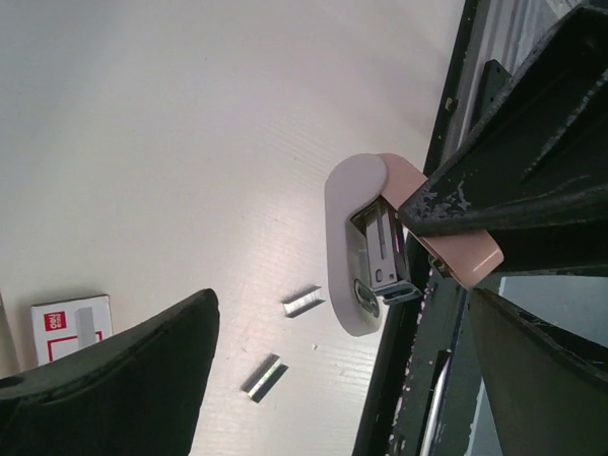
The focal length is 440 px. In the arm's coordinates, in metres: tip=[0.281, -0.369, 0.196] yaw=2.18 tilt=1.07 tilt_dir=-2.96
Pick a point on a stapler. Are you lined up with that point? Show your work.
Stapler: pixel (374, 180)
Going straight down, the gripper lands at: (343, 298)
Gap right in the picture: about 0.014 m
Gap up in the picture: about 0.043 m
Picture right, in the arm's axes = (cos(yaw), sin(yaw)) = (cos(2.18), sin(2.18)) = (-0.572, 0.820)
Picture up, in the arm's axes = (-sin(yaw), cos(yaw)) = (-0.820, -0.572)
Move = gap right * picture right + gap up * picture up = 0.014 * (-0.572, 0.820) + 0.043 * (-0.820, -0.572) = (-0.043, -0.013) m
New position = tip + move = (0.281, -0.369) + (-0.043, -0.013) = (0.238, -0.382) m
Distance to move = sqrt((-0.043)^2 + (-0.013)^2) = 0.045 m
Lined up (within 0.02 m)? 0.045 >= 0.02, so no
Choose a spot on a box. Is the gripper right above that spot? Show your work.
Box: pixel (72, 325)
Going straight down, the gripper lands at: (343, 298)
Gap right in the picture: about -0.065 m
Gap up in the picture: about -0.022 m
Picture right, in the arm's axes = (cos(yaw), sin(yaw)) = (cos(2.18), sin(2.18)) = (-0.572, 0.820)
Picture up, in the arm's axes = (-sin(yaw), cos(yaw)) = (-0.820, -0.572)
Move = gap right * picture right + gap up * picture up = -0.065 * (-0.572, 0.820) + (-0.022) * (-0.820, -0.572) = (0.055, -0.041) m
New position = tip + move = (0.281, -0.369) + (0.055, -0.041) = (0.336, -0.410) m
Distance to move = sqrt(0.055^2 + (-0.041)^2) = 0.069 m
Lined up (within 0.02 m)? 0.069 >= 0.02, so no
